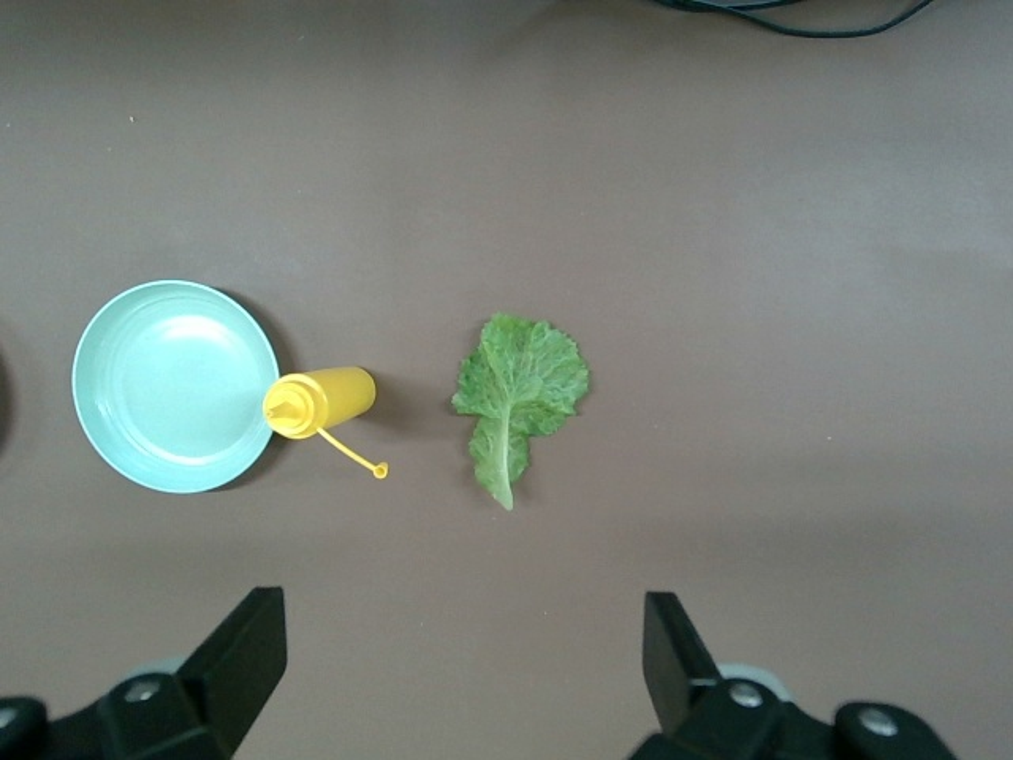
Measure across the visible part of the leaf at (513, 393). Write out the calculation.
Physical span ≈ 13.7 cm
Edge pixels: (472, 454), (556, 330)
Apparent span = √((556 − 472)² + (454 − 330)²) = 150 px
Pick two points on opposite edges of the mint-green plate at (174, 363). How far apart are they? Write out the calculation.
Physical span ≈ 19.9 cm
Edge pixels: (159, 489), (187, 282)
Apparent span = √((187 − 159)² + (489 − 282)²) = 209 px
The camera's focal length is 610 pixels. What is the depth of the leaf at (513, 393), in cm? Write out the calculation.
Depth = focal length × physical span ÷ apparent span = 610 × 13.7 ÷ 150 = 55.7 cm
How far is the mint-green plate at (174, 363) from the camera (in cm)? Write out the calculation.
Depth = focal length × physical span ÷ apparent span = 610 × 19.9 ÷ 209 = 58.1 cm
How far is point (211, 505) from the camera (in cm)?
60.0
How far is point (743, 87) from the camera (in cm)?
53.7
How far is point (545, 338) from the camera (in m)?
0.558
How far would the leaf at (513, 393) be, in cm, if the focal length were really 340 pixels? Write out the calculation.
Depth = focal length × physical span ÷ apparent span = 340 × 13.7 ÷ 150 = 31.1 cm
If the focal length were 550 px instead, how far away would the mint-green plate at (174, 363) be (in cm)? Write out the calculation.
Depth = focal length × physical span ÷ apparent span = 550 × 19.9 ÷ 209 = 52.4 cm
